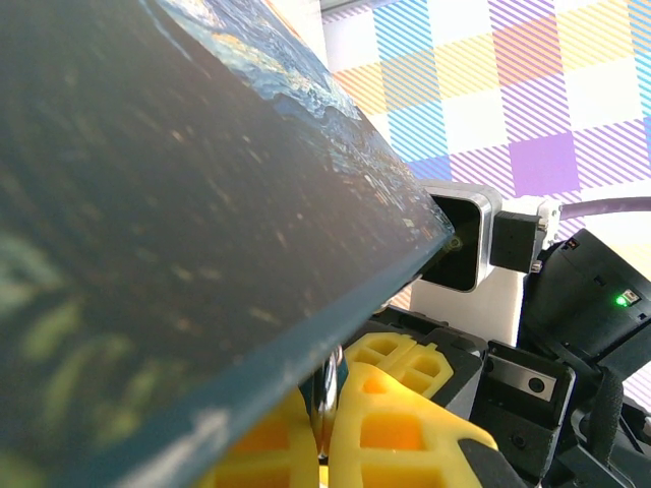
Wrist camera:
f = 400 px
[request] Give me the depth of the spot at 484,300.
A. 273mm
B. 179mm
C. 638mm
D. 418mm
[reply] B.
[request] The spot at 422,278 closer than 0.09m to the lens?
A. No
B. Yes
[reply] A.
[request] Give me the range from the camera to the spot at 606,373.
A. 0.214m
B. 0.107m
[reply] A.
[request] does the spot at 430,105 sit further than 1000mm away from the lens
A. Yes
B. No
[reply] B.
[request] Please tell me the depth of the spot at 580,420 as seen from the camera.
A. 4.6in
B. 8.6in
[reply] B.
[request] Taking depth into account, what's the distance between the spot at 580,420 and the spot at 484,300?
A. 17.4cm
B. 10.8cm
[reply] B.
